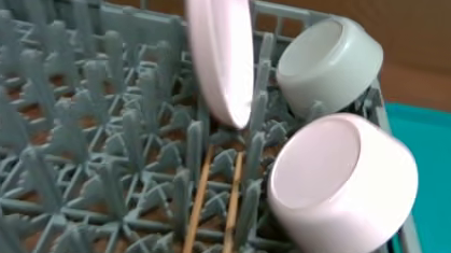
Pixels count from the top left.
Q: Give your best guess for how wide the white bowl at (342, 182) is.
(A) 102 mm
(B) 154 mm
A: A
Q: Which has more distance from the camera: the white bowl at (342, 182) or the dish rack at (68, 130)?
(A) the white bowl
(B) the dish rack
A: B
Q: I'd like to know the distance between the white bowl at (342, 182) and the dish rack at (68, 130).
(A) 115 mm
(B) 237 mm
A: B
